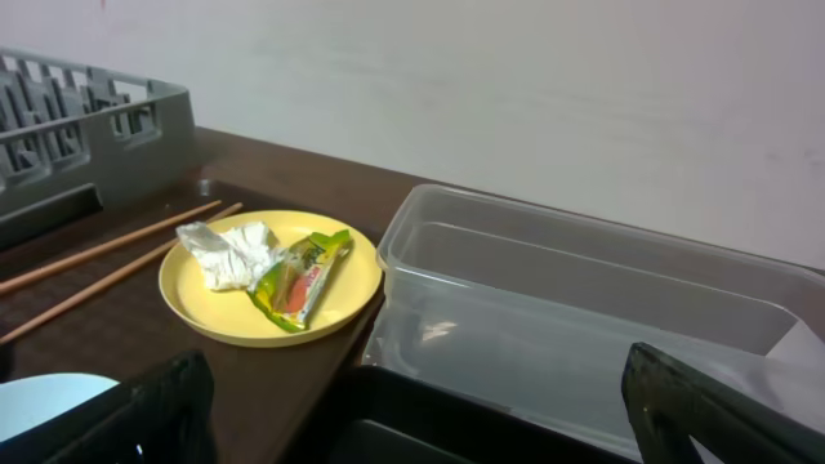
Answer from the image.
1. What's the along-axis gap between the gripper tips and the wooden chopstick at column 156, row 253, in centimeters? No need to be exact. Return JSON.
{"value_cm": 27}
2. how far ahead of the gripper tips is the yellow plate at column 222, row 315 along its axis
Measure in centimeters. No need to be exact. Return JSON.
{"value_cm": 20}
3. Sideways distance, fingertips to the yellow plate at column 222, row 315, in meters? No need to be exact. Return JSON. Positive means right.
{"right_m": -0.15}
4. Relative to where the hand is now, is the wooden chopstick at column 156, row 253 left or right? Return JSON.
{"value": "left"}
